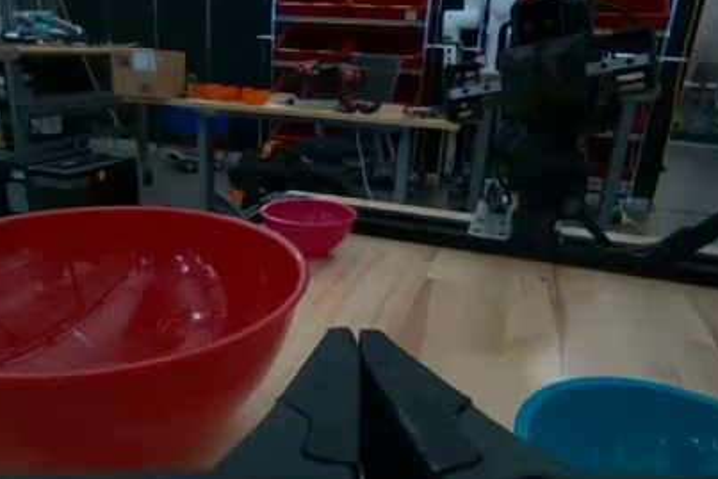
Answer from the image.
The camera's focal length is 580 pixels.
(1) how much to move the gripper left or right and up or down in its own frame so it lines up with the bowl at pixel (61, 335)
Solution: 7.7 inches left and 5.3 inches down
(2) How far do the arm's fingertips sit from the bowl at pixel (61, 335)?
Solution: Roughly 14.2 inches
